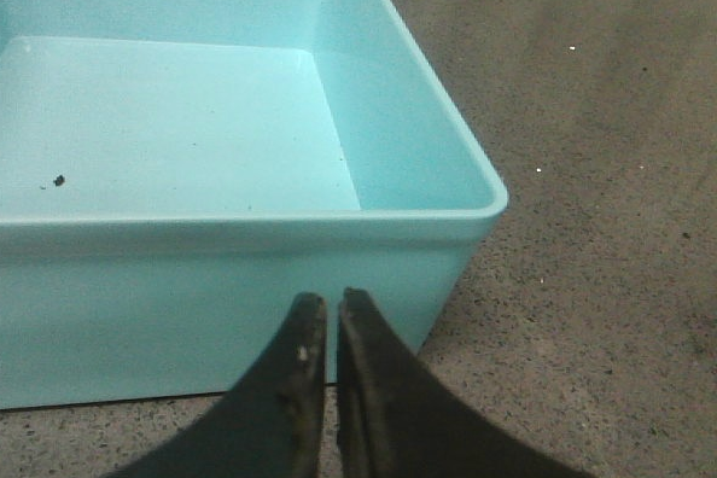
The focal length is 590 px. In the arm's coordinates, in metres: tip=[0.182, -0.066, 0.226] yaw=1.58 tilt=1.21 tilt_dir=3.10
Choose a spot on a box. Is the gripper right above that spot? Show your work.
Box: at (187, 279)
Spot straight below the gripper: below the image
Gap right in the image ≈ -0.036 m
Gap up in the image ≈ 0.052 m
Image right, in the arm's axes = (cos(yaw), sin(yaw)) = (cos(1.58), sin(1.58)) = (-0.009, 1.000)
Image up, in the arm's axes = (-sin(yaw), cos(yaw)) = (-1.000, -0.009)
Move = gap right × image right + gap up × image up = -0.036 × (-0.009, 1.000) + 0.052 × (-1.000, -0.009) = (-0.052, -0.036) m
Goal = tip + move = (0.182, -0.066) + (-0.052, -0.036) = (0.130, -0.102) m
Distance to move = √((-0.052)² + (-0.036)²) = 0.063 m
Lined up (within 0.02 m)? 0.063 ≥ 0.02, so no
